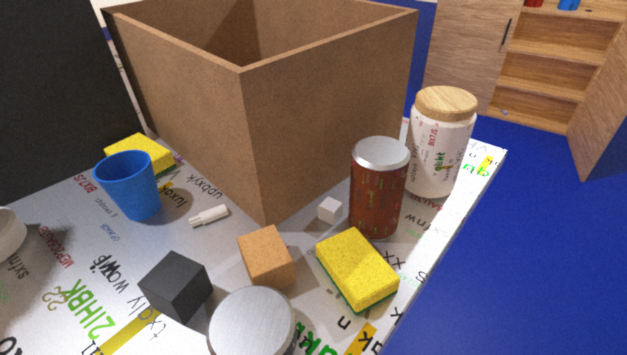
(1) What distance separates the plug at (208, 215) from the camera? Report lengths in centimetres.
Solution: 45.8 cm.
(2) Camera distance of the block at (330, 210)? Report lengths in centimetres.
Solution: 44.0 cm.
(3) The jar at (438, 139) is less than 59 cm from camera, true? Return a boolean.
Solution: True
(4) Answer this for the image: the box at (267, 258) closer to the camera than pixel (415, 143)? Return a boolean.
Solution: True
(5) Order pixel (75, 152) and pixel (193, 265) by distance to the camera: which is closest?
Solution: Pixel (193, 265).
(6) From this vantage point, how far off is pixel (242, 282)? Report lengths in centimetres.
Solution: 38.8 cm.
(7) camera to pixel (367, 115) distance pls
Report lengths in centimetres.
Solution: 49.2 cm.
